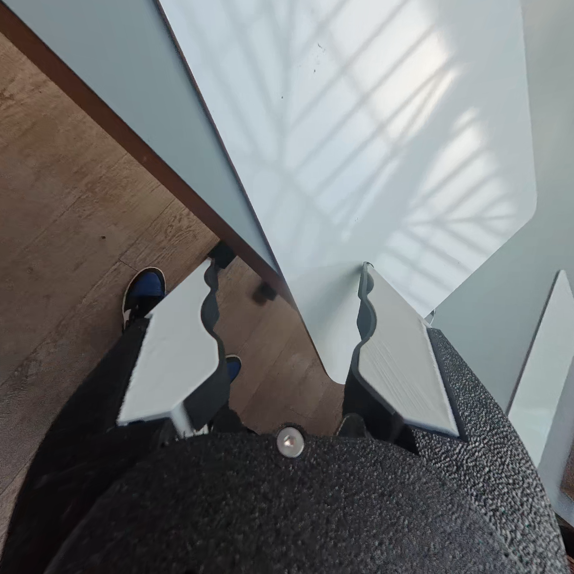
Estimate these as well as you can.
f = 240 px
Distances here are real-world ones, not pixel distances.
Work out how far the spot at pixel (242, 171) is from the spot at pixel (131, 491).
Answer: 114 mm
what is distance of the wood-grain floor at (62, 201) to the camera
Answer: 638 mm
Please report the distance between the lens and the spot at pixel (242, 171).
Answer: 112 mm
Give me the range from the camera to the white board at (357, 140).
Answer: 143 mm
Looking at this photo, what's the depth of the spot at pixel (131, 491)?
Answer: 45 mm
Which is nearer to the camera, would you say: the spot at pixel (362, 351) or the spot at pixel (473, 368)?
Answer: the spot at pixel (362, 351)
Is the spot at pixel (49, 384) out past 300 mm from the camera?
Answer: yes
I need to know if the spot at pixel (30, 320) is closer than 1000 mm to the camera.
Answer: yes
